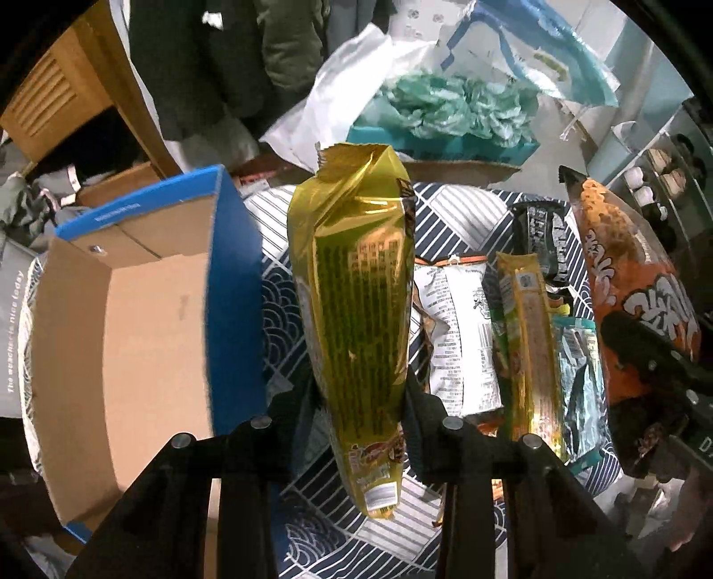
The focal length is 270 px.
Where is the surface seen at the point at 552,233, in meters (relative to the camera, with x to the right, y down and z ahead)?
(0.226, -0.076, 0.246)

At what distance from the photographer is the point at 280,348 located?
223mm

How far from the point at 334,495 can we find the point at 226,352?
0.149 meters

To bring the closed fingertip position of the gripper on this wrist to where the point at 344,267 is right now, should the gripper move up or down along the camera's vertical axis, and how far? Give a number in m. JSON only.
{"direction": "up", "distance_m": 0.044}

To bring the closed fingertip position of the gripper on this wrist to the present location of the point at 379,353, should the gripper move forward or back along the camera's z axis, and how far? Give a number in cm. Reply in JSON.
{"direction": "back", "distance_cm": 4.5}

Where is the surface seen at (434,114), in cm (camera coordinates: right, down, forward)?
(9.3, -21.5, 25.3)

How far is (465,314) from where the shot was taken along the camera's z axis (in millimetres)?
190

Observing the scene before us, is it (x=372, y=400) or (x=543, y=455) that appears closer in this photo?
(x=543, y=455)

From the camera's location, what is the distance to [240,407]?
0.501 feet

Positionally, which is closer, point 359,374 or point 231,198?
point 359,374

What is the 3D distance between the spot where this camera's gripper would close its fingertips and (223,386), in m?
0.073

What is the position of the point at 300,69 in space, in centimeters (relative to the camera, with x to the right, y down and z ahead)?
(-7.5, -31.5, 26.9)

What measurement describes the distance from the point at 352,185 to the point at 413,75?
0.360m

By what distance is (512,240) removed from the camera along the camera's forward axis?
0.268m

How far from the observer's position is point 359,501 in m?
0.125

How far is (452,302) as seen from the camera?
0.193 m

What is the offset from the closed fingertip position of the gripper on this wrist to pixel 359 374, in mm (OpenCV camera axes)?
(2, -11, -44)

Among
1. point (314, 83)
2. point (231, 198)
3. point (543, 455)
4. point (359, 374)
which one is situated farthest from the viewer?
point (314, 83)

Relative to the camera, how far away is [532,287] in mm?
190

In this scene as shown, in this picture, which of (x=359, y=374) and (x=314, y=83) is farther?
(x=314, y=83)

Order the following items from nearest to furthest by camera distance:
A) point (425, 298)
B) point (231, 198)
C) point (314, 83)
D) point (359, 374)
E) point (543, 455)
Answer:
point (543, 455) < point (359, 374) < point (231, 198) < point (425, 298) < point (314, 83)

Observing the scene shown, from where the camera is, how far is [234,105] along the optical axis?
1.076 feet

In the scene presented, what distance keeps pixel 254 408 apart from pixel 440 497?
0.184 metres

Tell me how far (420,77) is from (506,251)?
0.259m

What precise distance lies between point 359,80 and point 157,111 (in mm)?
328

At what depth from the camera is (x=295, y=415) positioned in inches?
3.20

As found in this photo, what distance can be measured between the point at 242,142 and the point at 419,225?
0.567 m
